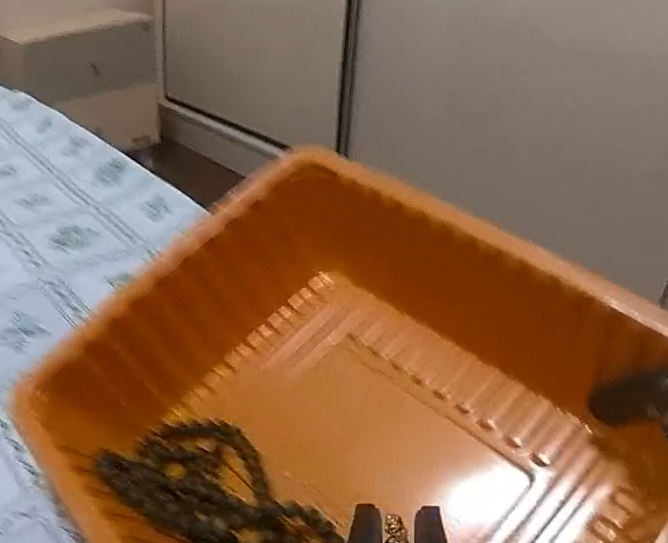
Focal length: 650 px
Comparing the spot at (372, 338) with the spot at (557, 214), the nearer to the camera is the spot at (372, 338).
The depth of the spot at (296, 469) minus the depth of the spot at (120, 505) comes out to 4 cm.
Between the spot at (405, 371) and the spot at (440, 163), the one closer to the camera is the spot at (405, 371).
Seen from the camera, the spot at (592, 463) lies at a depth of 25 cm.
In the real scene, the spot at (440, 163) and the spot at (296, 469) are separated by 116 cm, point to point.
